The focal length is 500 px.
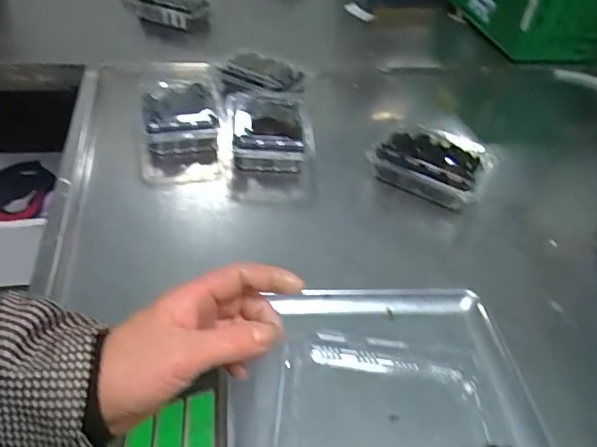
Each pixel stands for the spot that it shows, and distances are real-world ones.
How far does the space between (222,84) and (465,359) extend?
805 mm

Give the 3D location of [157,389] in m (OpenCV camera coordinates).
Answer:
(-0.076, 0.090, 0.267)

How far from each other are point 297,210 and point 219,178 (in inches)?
6.56

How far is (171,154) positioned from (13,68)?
1.552ft

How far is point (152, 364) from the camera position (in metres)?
0.267

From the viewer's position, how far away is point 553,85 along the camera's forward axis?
1140 mm

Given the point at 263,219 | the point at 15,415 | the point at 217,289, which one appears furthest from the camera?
the point at 263,219

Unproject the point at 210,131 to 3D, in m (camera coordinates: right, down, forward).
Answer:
(-0.146, -0.153, 0.834)

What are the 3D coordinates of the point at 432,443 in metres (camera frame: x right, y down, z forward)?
(0.102, 0.168, 0.383)

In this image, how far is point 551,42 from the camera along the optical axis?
1196 millimetres

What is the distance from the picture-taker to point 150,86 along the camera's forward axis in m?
0.947

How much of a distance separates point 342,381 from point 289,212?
38.2 centimetres

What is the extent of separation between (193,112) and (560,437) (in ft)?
2.262

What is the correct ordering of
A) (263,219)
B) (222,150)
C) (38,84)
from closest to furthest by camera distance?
(263,219) → (222,150) → (38,84)

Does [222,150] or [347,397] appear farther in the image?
[222,150]

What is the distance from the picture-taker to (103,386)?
0.262 metres

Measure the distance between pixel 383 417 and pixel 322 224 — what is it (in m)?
0.374

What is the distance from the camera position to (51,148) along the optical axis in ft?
5.128

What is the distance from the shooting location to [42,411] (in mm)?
245

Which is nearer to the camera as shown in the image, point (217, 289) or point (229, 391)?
point (217, 289)

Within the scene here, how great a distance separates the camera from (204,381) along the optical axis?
1.427 ft

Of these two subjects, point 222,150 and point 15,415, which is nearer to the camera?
point 15,415

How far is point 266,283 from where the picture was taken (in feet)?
1.088
